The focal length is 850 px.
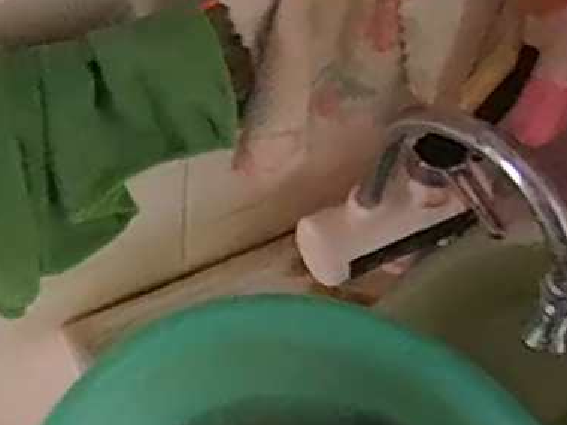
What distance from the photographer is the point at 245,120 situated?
0.469 meters

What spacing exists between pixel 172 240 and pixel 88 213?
0.261 meters

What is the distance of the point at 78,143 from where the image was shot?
40.7 cm

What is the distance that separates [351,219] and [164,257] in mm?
156

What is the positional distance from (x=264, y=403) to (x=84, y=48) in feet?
1.107

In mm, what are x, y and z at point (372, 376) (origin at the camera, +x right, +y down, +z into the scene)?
(61, 116, 622)

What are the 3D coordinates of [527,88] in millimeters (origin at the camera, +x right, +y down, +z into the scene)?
(177, -92, 647)

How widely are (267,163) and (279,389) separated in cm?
22.4

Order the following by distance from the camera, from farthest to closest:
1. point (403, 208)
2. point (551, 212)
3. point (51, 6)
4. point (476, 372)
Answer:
point (403, 208), point (476, 372), point (551, 212), point (51, 6)

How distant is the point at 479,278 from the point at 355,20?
36.2 cm

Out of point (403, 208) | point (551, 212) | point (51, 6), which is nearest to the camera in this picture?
point (51, 6)

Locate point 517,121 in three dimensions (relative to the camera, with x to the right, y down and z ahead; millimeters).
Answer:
(174, -69, 665)

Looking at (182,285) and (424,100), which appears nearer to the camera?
(424,100)

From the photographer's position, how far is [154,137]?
0.436 m

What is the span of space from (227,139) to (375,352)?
24.3 cm

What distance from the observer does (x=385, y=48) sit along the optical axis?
503mm

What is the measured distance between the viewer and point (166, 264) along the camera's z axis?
69.6 centimetres

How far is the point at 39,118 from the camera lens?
0.387 m

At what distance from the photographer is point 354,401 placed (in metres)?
0.627

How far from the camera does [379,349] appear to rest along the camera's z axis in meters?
0.619

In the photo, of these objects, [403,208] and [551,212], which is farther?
[403,208]

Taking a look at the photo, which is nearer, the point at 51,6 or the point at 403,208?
the point at 51,6

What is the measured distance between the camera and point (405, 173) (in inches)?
25.75
